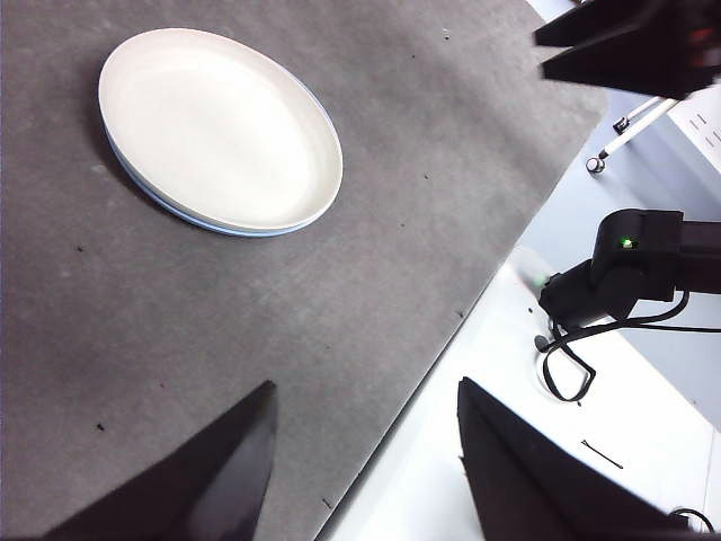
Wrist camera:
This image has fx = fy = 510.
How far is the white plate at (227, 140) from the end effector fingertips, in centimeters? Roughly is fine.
38
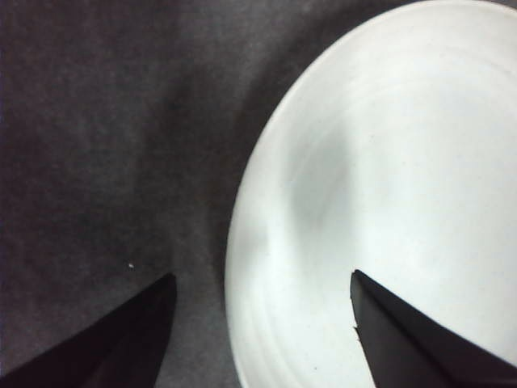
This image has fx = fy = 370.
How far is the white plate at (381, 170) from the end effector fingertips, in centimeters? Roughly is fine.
7
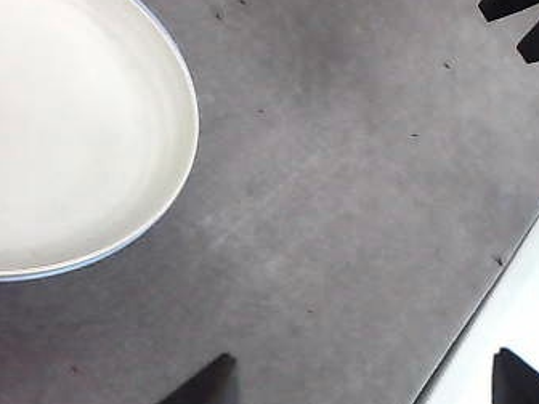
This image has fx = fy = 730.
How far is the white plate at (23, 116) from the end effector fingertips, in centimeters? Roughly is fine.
30
